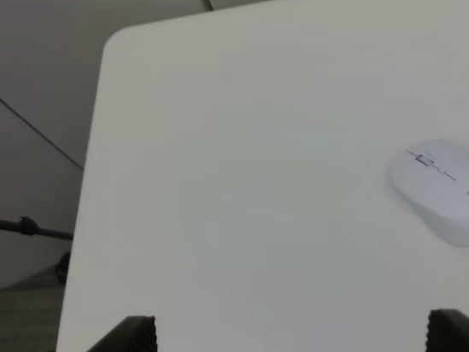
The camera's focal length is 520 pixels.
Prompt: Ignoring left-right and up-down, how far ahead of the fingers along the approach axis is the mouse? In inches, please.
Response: 10.4 inches

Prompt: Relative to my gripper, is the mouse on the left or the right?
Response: right

